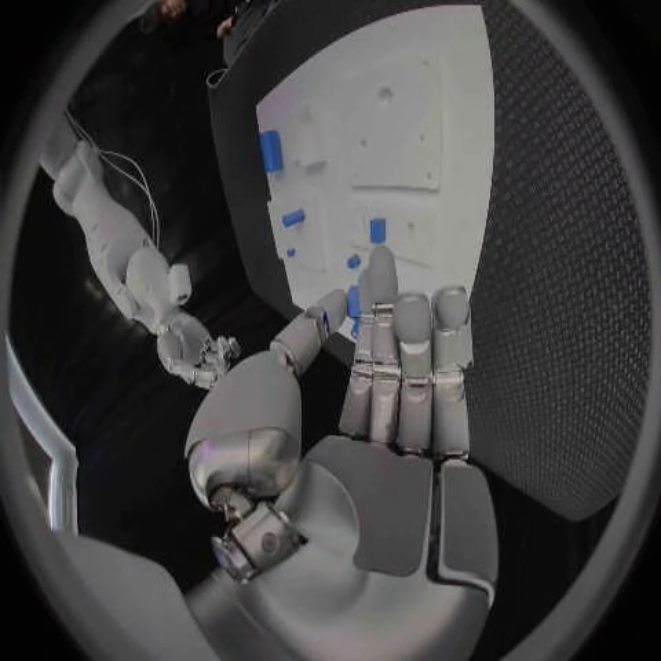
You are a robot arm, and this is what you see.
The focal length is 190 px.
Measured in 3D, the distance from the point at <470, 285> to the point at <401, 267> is 3.3in.
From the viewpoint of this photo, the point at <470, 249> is 5.9in away.
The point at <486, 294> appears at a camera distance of 6.2in.
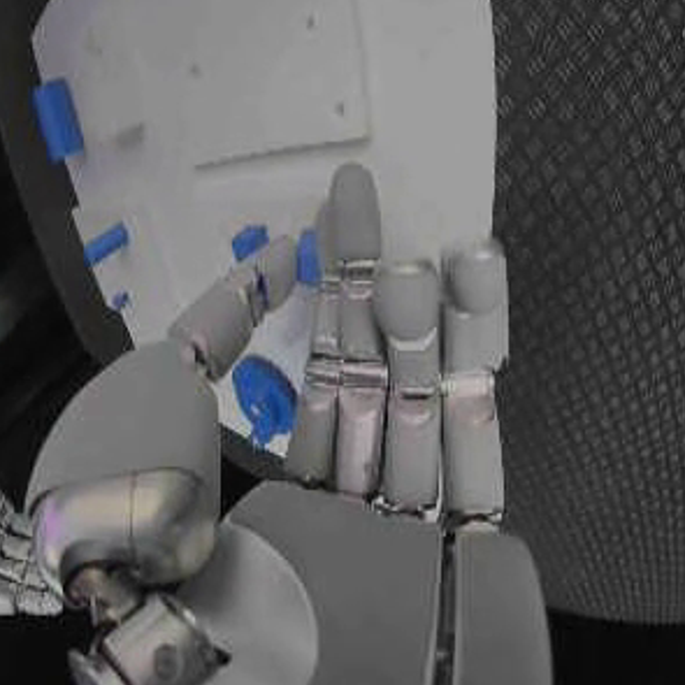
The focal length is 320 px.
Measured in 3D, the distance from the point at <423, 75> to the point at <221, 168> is 4.4in.
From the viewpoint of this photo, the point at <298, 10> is 3.7in away.
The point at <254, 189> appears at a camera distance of 6.0in.
